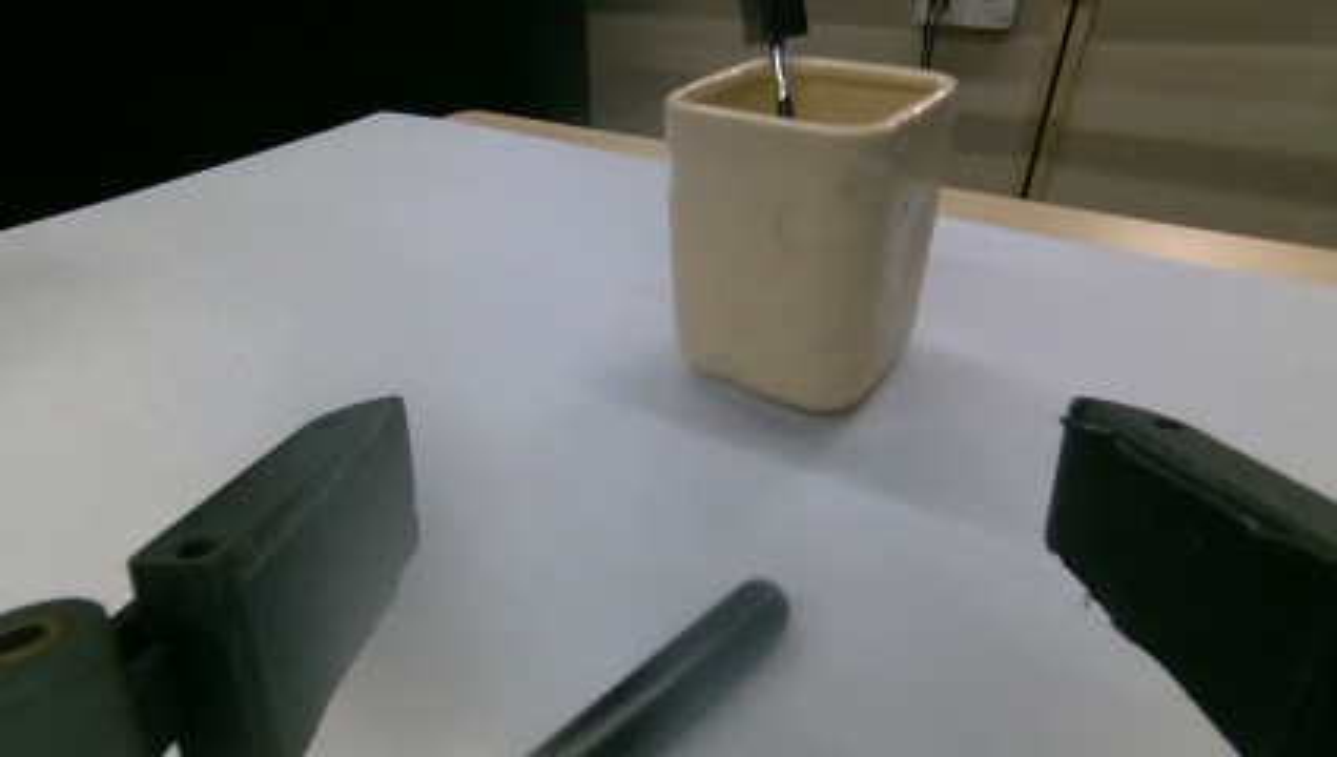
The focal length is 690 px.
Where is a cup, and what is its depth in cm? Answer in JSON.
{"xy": [808, 228], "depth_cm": 21.2}
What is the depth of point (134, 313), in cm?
35.4
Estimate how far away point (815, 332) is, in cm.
23.2
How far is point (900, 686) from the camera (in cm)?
17.3
